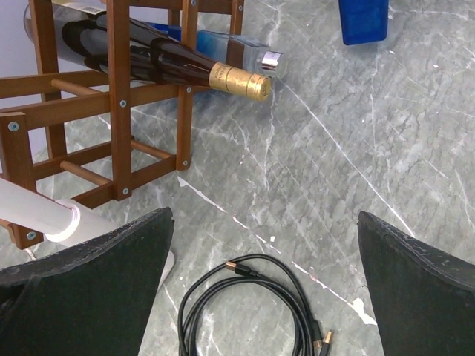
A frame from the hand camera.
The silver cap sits forty-one centimetres from the camera.
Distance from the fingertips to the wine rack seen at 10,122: twenty-four centimetres.
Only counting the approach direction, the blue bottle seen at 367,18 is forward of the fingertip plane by thirty-four centimetres.
